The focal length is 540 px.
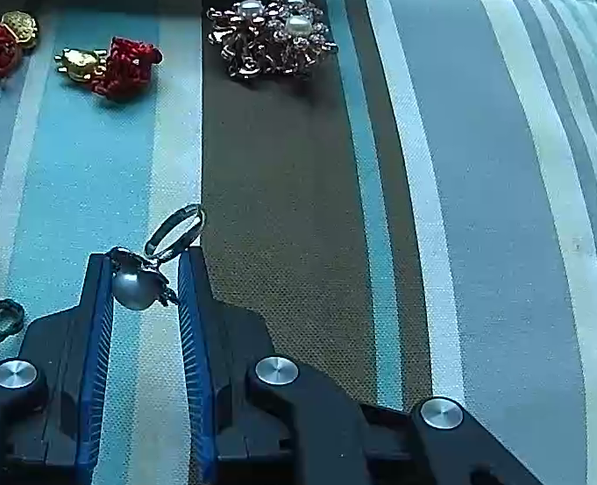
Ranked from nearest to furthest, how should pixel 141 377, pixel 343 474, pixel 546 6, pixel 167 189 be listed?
pixel 343 474 → pixel 141 377 → pixel 167 189 → pixel 546 6

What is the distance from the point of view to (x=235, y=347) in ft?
0.294

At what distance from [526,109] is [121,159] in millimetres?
154

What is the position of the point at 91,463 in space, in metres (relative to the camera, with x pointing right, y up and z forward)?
(-0.027, -0.033, 0.069)

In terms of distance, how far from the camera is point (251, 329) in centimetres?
9.5

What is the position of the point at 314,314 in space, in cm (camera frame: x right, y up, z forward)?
(0.5, -2.1, 15.5)

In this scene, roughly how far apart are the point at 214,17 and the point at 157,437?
142mm

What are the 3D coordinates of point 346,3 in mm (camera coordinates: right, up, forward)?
(23, 94, 203)

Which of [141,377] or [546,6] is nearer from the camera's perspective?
[141,377]

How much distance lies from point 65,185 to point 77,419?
10.7cm

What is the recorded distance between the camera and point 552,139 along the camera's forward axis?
0.192 meters

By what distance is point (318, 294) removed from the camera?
0.157 meters

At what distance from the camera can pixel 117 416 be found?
0.444 feet

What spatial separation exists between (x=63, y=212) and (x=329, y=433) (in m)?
0.118

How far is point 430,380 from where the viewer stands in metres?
0.152

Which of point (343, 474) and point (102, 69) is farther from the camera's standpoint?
point (102, 69)

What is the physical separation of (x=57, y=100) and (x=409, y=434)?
0.157 metres

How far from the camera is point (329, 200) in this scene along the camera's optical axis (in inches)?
6.66

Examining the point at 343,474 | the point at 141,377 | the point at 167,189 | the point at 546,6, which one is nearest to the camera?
the point at 343,474

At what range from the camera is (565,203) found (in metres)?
0.182

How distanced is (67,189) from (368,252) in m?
0.096

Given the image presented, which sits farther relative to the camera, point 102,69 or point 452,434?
point 102,69

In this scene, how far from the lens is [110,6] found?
188 millimetres
